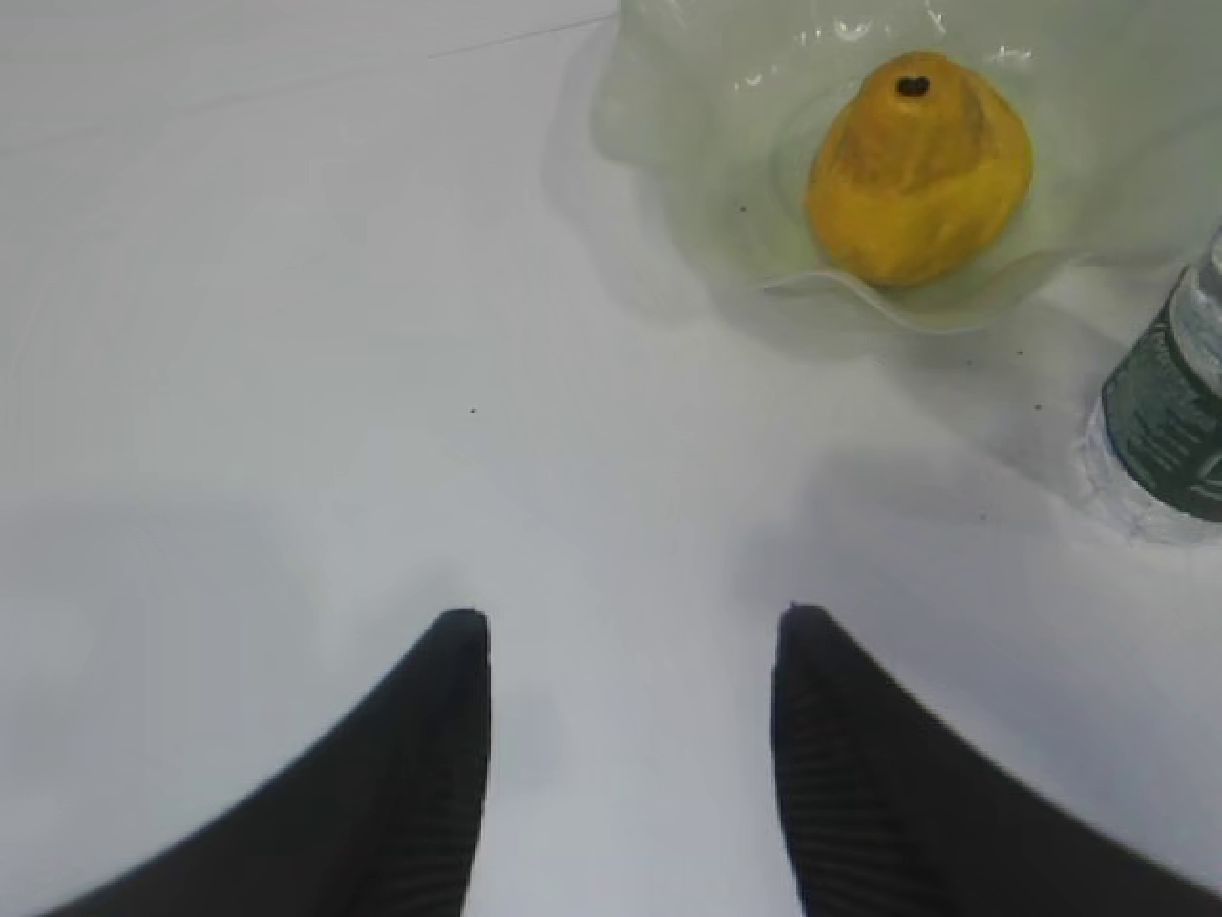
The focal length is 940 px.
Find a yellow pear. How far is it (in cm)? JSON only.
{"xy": [923, 163], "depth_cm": 28.9}
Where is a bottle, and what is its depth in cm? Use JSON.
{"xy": [1152, 444], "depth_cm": 25.8}
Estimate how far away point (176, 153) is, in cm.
43.6
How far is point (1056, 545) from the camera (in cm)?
29.7
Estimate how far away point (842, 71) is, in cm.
39.2
